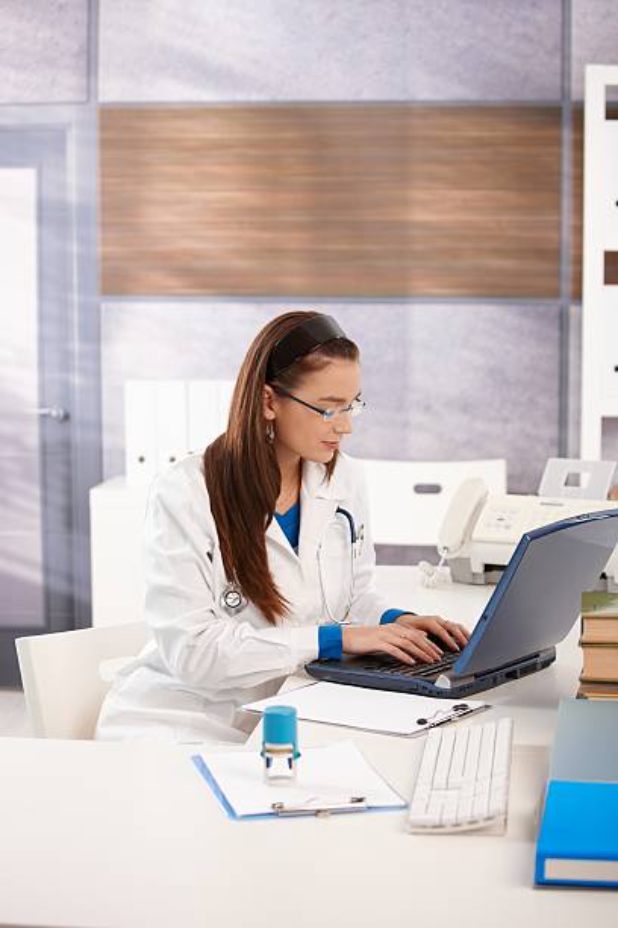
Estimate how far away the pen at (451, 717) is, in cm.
294.3
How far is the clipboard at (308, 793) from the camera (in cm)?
262.9
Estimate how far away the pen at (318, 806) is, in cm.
255.1
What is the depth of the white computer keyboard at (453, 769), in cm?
261.9
